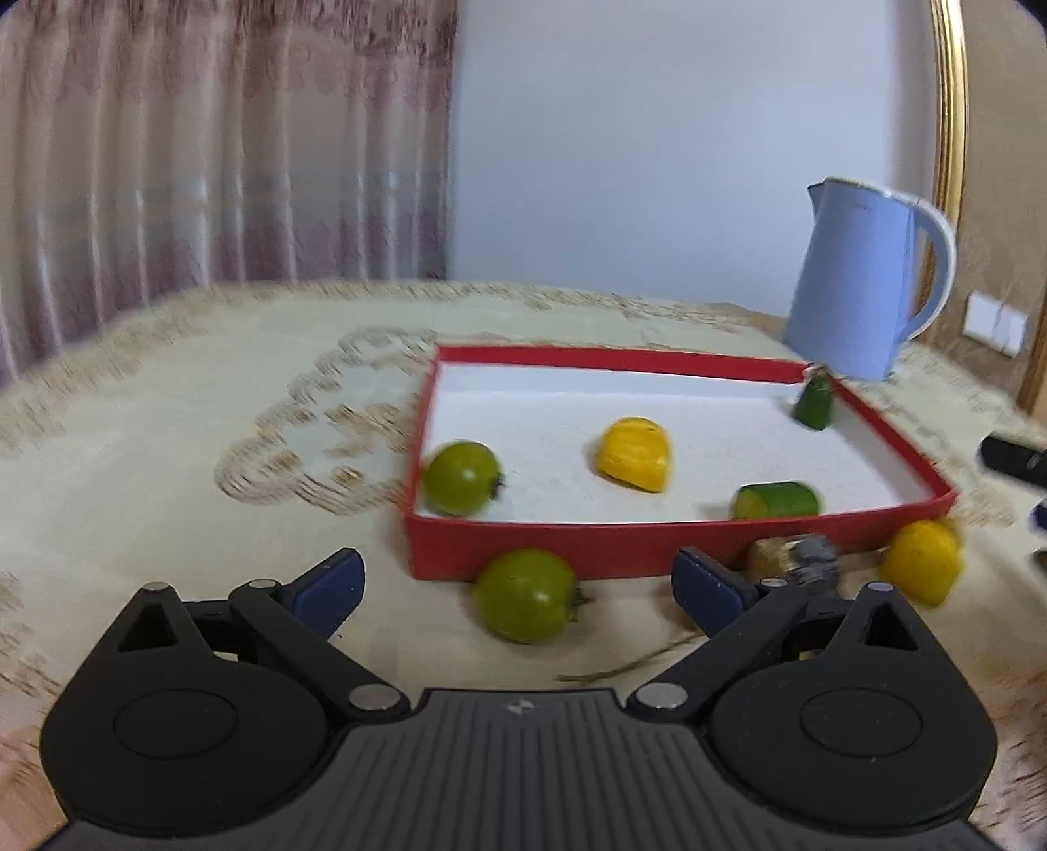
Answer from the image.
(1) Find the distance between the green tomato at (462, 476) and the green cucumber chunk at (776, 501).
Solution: Roughly 0.143m.
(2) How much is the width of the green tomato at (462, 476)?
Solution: It's about 0.039m across.
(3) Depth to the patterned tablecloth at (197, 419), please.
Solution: 0.291m, roughly.
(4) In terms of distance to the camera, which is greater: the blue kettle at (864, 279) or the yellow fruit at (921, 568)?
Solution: It would be the blue kettle.
